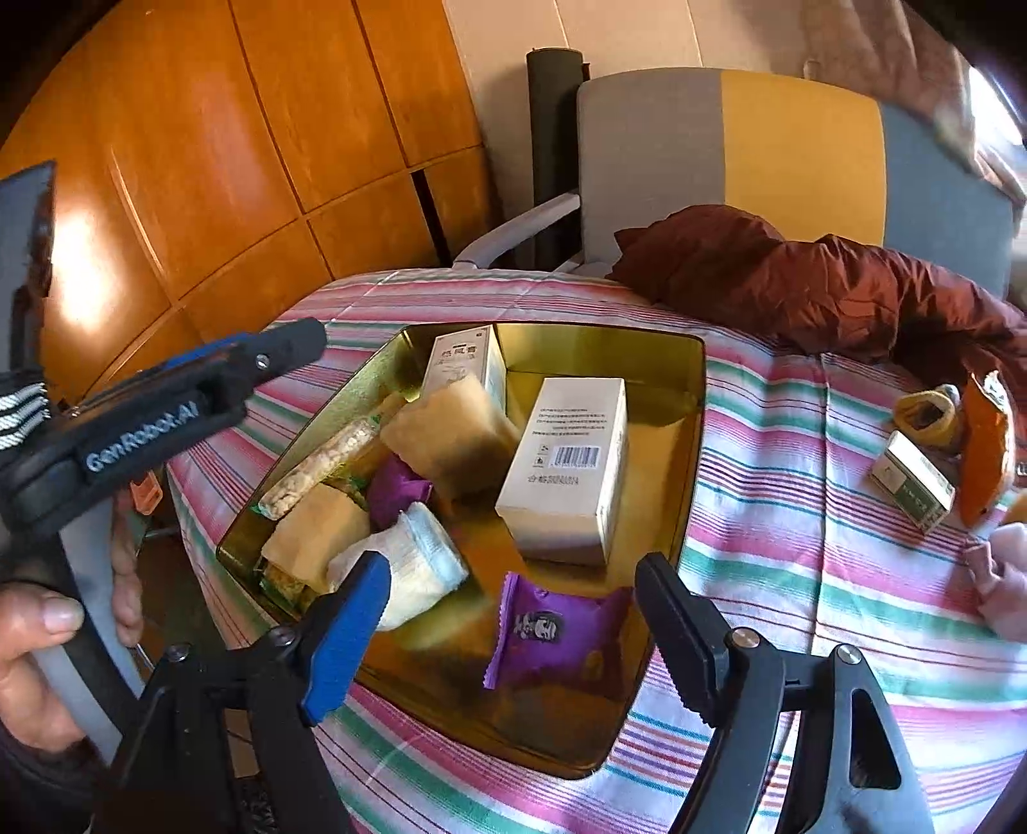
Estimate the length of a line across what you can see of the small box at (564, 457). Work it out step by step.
Real span ≈ 10.6 cm
Endpoints: (548, 559), (578, 377)
Apparent span = √((578 − 548)² + (559 − 377)²) = 184 px
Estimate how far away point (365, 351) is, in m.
0.468
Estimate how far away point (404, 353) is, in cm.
36.6
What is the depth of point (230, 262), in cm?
66.1
